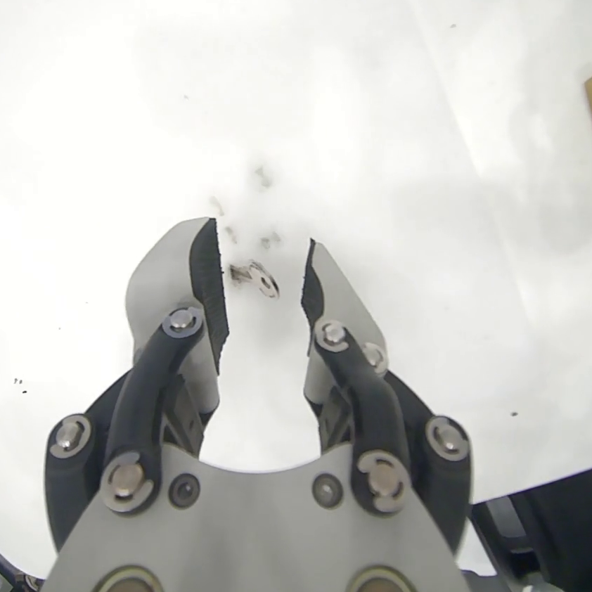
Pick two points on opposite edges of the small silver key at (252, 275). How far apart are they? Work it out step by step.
True size: about 2.7 cm
Edges: (228, 266), (278, 286)
Apparent size = sqrt((278 - 228)^2 + (286 - 266)^2) = 54 px
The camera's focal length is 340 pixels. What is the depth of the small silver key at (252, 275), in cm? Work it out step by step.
Depth = focal length * true size / apparent size = 340 * 2.7 / 54 = 17.0 cm
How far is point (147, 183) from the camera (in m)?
0.161
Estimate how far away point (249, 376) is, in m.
0.191
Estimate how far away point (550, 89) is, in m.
0.129
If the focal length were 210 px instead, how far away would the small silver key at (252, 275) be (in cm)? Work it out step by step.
Depth = focal length * true size / apparent size = 210 * 2.7 / 54 = 10.5 cm
